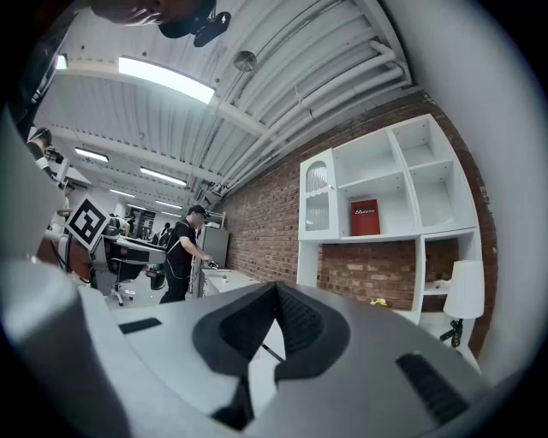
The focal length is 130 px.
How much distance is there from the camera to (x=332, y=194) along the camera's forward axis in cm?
76.7

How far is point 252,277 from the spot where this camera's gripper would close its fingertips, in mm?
1923

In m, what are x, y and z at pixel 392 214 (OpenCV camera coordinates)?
(0.747, -0.024, 0.661)

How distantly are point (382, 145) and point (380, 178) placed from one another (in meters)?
0.341

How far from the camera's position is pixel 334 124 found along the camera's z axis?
1.258 m

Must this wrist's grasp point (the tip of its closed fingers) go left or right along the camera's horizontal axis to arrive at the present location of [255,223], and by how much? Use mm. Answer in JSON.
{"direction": "left", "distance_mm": 318}

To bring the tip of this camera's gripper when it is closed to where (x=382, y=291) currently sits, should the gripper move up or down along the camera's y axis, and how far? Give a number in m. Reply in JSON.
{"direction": "down", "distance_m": 0.433}

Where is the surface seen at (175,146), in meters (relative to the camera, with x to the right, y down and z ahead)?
(-2.216, -1.590, 2.238)

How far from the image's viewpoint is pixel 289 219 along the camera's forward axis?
1.495m

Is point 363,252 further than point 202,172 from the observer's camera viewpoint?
No

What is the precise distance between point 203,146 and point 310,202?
2.552 metres

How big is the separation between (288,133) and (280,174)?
0.600 metres

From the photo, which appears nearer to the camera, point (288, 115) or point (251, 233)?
point (288, 115)

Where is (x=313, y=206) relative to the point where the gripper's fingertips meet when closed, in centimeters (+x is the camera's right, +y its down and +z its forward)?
(26.9, -13.2, 75.8)

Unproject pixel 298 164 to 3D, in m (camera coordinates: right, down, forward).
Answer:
(0.296, -0.698, 1.602)

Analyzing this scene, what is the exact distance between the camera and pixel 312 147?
58.34 inches

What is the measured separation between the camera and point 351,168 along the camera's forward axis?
93.7cm

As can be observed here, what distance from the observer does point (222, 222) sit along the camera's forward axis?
337.5 centimetres

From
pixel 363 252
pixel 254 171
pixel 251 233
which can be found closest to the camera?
pixel 363 252

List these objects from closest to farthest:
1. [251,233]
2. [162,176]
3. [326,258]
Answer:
[326,258], [251,233], [162,176]

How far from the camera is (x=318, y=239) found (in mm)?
792

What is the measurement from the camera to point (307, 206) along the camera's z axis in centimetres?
90.7

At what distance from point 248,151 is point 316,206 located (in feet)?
5.047

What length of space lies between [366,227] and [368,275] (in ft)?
1.144

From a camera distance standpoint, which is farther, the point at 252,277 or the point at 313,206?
the point at 252,277

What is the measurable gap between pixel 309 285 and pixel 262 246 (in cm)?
99.0

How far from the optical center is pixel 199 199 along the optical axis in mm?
4234
